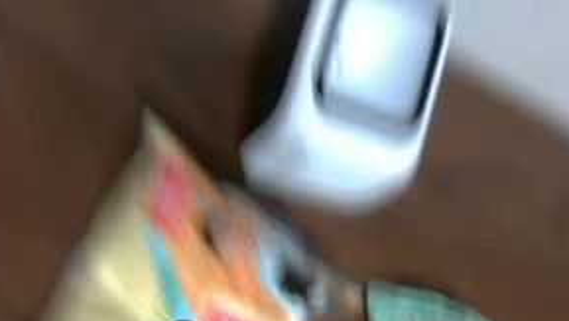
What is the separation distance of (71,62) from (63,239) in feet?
0.286

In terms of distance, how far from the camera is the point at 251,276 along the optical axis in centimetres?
27.6

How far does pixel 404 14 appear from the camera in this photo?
13.67 inches

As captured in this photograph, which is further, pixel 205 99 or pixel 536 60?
pixel 536 60

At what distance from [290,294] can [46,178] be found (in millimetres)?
126

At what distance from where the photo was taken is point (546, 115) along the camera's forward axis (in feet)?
1.743

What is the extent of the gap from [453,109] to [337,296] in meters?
0.178

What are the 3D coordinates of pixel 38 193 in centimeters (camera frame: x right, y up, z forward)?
(-11.0, -1.5, 31.3)

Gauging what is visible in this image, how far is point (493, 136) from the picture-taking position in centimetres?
48.8

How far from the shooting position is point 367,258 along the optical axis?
1.308 feet

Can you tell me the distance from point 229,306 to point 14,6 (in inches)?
6.99

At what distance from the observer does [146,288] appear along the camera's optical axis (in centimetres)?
29.6

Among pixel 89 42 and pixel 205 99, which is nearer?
pixel 89 42

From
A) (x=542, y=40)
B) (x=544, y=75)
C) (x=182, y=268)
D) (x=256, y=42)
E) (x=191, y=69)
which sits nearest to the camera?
(x=182, y=268)

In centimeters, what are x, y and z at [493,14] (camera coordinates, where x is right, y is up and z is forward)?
(14.5, 10.2, 42.7)

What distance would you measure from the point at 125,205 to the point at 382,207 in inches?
6.90

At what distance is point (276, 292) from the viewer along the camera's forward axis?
0.277m

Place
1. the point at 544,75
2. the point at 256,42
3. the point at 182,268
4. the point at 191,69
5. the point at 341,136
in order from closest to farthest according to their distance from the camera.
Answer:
the point at 182,268
the point at 341,136
the point at 191,69
the point at 256,42
the point at 544,75

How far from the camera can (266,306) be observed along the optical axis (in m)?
0.276

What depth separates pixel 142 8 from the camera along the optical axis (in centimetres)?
36.1

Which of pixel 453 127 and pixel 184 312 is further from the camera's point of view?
pixel 453 127

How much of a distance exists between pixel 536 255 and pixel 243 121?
264mm

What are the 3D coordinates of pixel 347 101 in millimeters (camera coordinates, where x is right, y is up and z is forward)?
(34, 31, 336)
